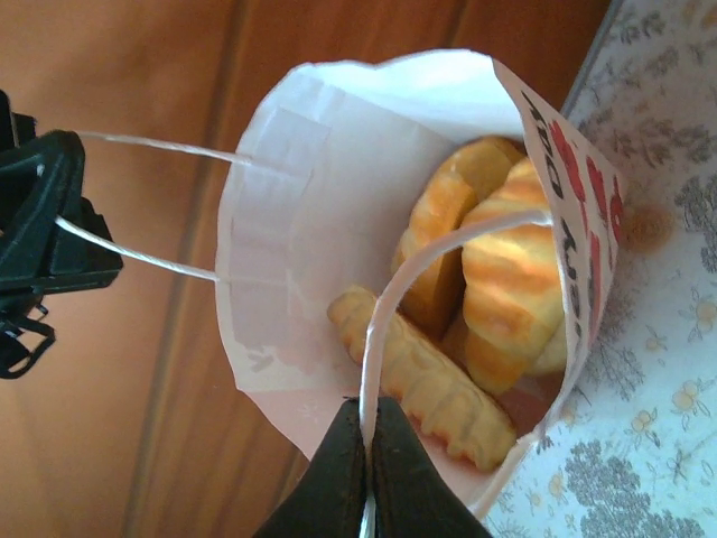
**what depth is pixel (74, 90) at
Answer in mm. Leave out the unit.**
384

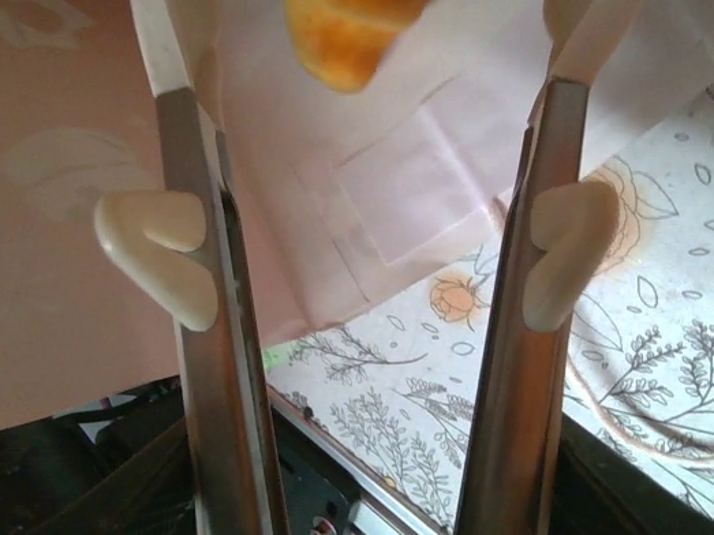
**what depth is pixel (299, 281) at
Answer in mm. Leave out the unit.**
250

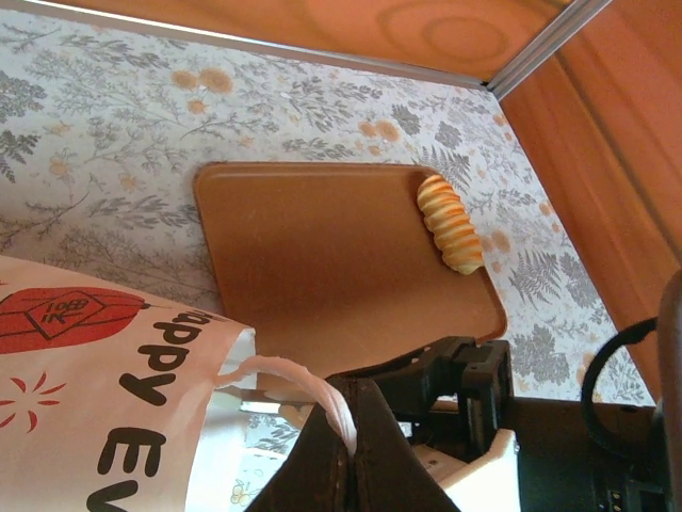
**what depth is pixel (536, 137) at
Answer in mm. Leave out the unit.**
860

